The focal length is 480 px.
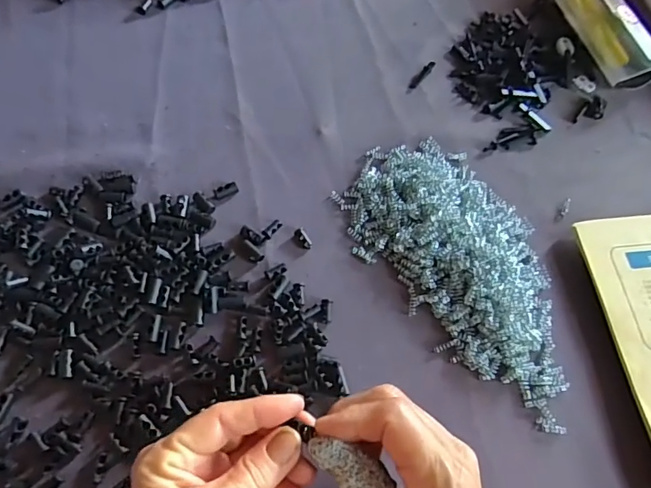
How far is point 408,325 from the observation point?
33.1 centimetres

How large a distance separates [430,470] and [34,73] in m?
0.433

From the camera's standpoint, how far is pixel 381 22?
0.462 meters

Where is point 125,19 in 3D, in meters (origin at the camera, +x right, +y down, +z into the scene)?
(-0.185, -0.209, 0.442)

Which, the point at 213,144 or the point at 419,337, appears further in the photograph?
the point at 213,144

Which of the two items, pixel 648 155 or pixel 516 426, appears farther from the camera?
pixel 648 155

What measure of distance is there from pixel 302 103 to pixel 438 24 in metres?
0.169

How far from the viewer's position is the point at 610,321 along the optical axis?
329mm

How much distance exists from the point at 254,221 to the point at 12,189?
0.586 feet

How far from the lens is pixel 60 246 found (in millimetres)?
334

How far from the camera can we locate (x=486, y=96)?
0.420m

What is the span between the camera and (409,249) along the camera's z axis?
1.121 ft

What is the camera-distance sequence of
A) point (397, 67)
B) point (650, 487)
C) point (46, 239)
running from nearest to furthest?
point (650, 487)
point (46, 239)
point (397, 67)

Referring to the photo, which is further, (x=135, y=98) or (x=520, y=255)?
(x=135, y=98)

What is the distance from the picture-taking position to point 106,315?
0.315 m

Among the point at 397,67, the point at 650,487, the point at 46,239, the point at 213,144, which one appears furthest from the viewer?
the point at 397,67

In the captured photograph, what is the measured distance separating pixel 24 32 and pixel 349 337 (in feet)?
1.308

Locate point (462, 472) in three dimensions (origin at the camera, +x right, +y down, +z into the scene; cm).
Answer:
(5.9, 9.9, 20.7)

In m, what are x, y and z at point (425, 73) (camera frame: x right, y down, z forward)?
(0.090, -0.154, 0.431)

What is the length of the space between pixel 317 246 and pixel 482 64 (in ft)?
0.780

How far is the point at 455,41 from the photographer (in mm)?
455

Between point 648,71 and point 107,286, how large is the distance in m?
0.484

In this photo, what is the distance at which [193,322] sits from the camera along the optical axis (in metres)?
0.316
